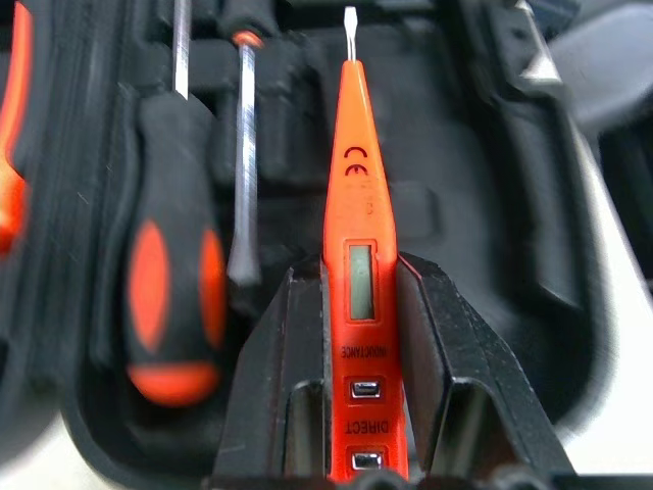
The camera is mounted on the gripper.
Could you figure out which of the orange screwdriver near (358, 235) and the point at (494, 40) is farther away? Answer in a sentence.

Seen from the camera, of the orange screwdriver near (358, 235) and the point at (494, 40) the further one is the point at (494, 40).

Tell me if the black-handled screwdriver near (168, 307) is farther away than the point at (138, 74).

No

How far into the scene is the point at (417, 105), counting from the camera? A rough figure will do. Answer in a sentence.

The estimated depth of the point at (417, 105) from the camera is 14 centimeters.

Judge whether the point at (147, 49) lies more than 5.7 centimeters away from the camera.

Yes

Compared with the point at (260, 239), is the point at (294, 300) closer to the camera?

Yes

